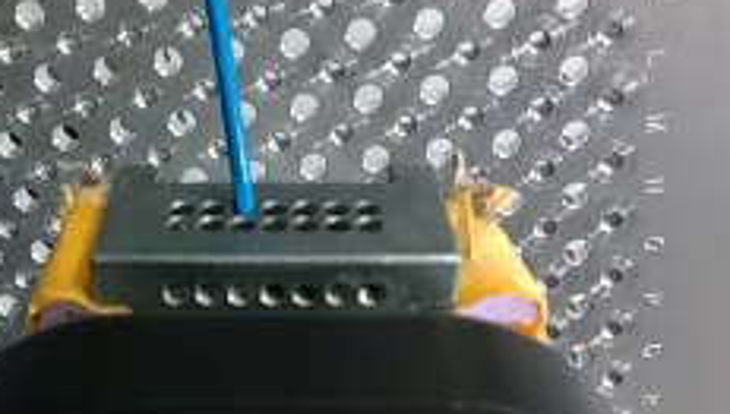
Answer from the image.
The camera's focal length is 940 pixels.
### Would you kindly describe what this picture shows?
A grey metal bracket with rows of holes sits between two worn yellow pieces, with a thin blue rod meeting its top, above a silver surface full of holes with letters along its right side.

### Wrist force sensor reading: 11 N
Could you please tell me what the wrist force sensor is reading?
The wrist force sensor is reading 11 N.

### How much distance separates the camera from the spot at (690, 191) in inches? Return JSON.
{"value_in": 12}

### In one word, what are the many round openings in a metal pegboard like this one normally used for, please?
Mounting

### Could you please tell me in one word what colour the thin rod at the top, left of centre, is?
Blue

### Camera distance of the point near (273, 235) in inches? Return JSON.
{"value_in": 5}

